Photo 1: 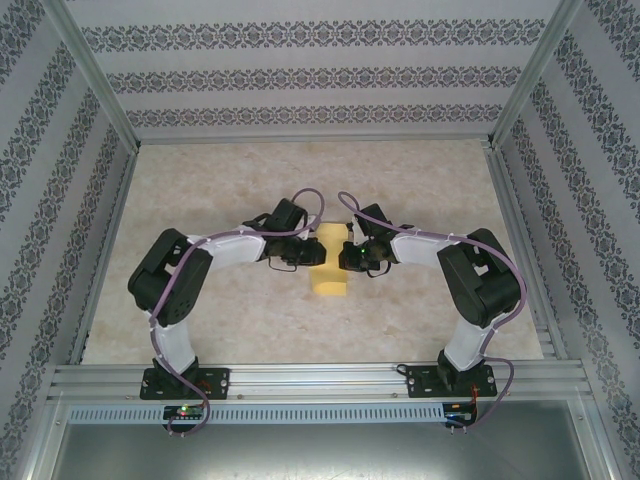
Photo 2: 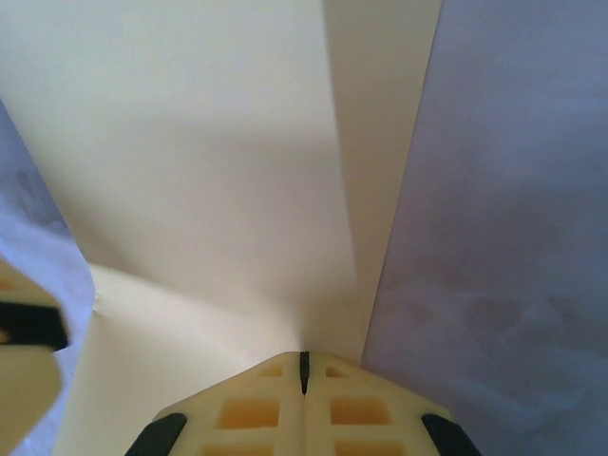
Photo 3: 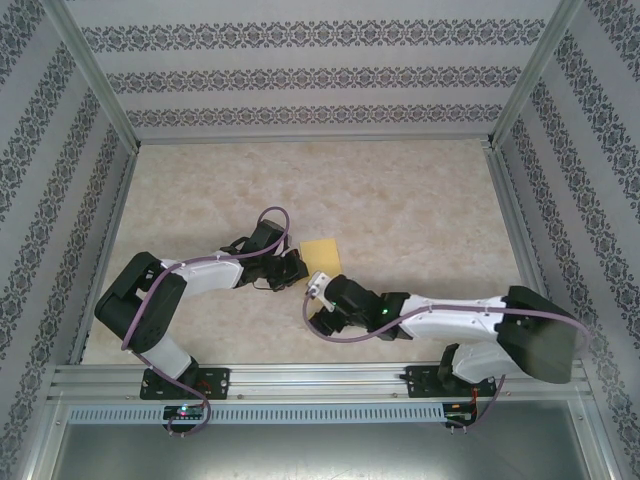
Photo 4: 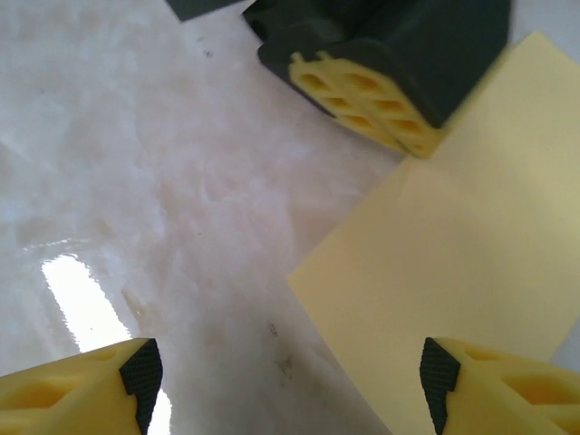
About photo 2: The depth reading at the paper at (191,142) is 99 mm.
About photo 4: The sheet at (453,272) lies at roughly 153 mm from the camera.
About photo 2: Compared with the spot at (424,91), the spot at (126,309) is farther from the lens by 59 mm.
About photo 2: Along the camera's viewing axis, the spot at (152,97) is 103 mm out.
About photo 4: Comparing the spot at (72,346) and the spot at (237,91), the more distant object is the spot at (237,91).
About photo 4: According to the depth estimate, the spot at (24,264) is 146 mm from the camera.
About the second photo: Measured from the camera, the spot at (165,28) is 96 mm away.
